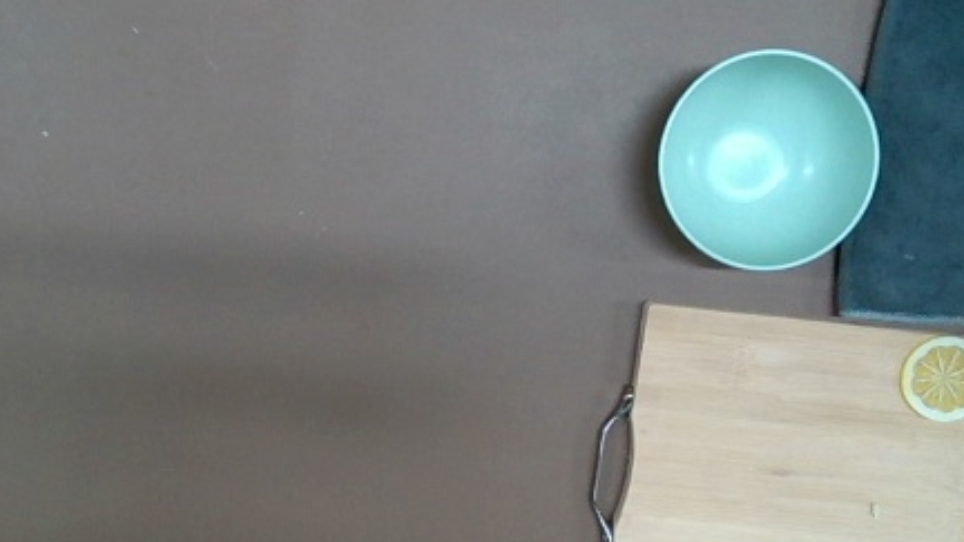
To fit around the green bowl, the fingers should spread 5.2 inches.
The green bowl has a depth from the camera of 22.3 inches.
